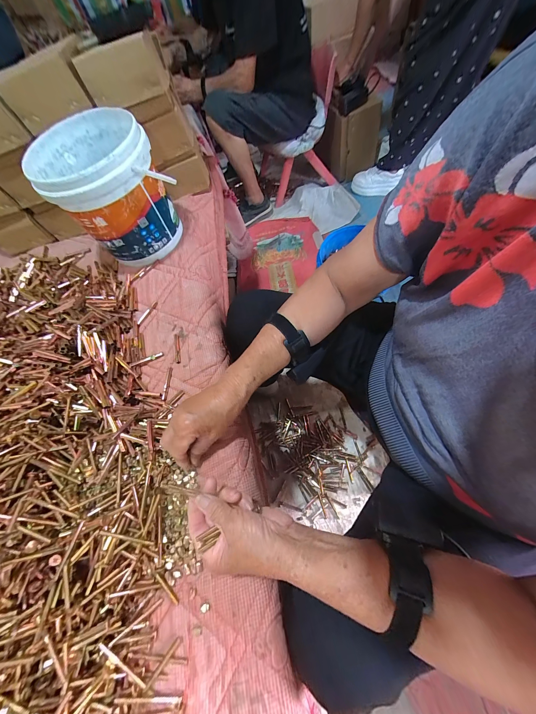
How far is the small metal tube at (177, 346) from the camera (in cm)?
45.4
